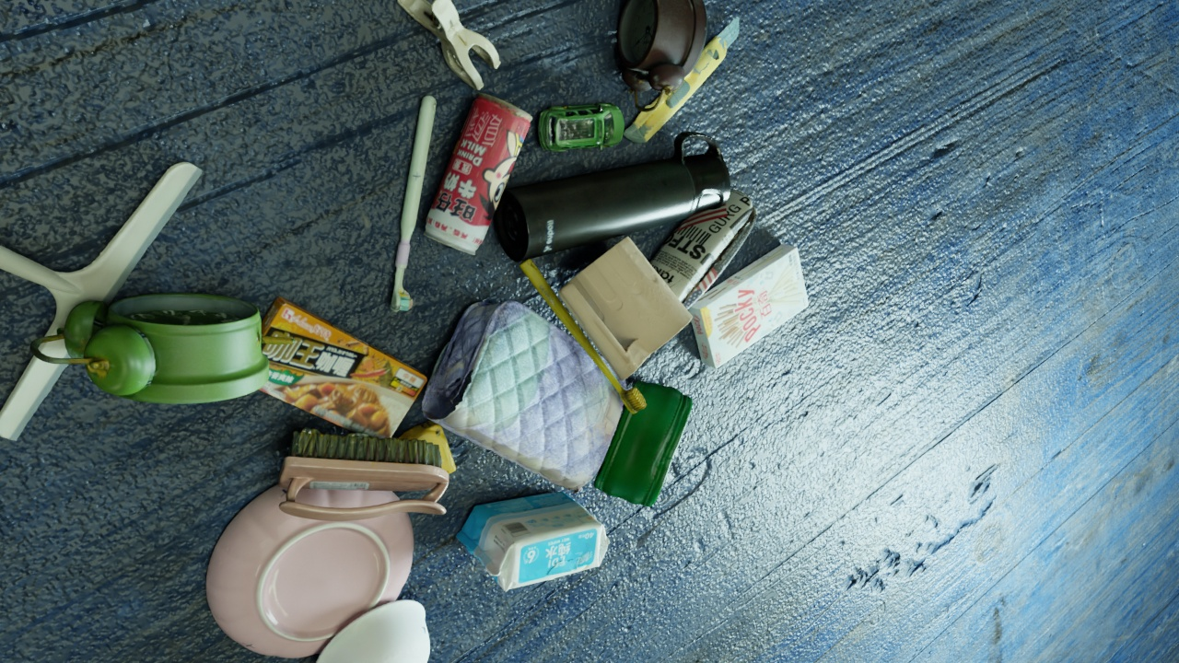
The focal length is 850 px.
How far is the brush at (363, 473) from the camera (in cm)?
74.6
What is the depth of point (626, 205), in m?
0.788
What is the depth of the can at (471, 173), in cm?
74.6
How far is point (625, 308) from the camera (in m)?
0.779
